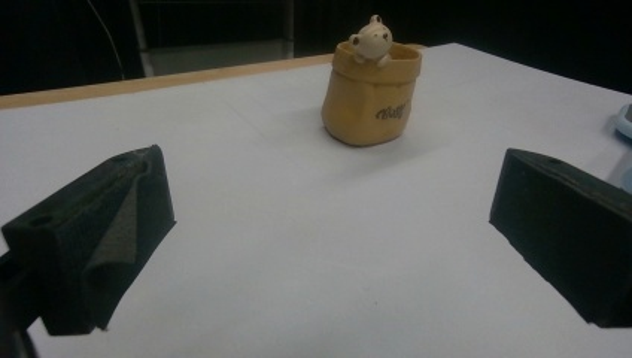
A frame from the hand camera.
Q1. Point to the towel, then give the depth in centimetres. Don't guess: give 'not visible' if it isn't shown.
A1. not visible

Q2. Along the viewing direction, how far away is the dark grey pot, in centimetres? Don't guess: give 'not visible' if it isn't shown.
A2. not visible

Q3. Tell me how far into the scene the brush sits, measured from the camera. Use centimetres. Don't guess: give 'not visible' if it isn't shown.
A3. not visible

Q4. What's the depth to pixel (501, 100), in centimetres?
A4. 42.1

